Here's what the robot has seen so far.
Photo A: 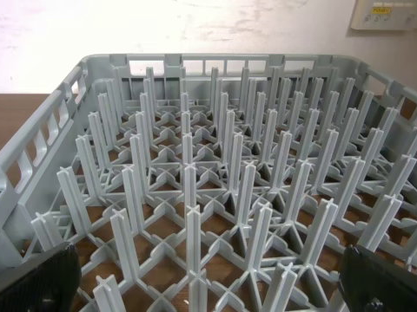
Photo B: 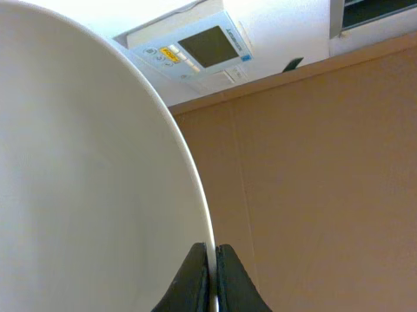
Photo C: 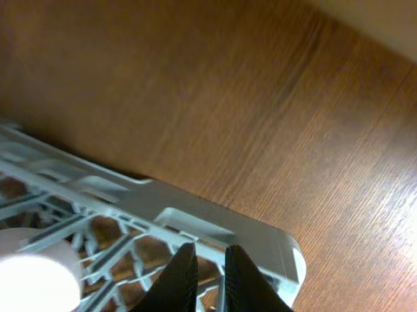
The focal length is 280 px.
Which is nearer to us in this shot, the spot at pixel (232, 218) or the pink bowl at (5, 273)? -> the pink bowl at (5, 273)
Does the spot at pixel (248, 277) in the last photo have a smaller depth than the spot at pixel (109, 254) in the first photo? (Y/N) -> Y
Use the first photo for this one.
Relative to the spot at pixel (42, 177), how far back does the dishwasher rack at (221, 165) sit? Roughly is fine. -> 10 centimeters
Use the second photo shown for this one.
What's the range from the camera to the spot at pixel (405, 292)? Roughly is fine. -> 40 centimeters
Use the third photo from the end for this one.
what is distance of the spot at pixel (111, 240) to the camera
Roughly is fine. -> 28 centimeters
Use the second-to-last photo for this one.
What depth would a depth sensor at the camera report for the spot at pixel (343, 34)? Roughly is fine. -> 42 centimeters
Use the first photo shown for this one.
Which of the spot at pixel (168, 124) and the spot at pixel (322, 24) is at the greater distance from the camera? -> the spot at pixel (322, 24)
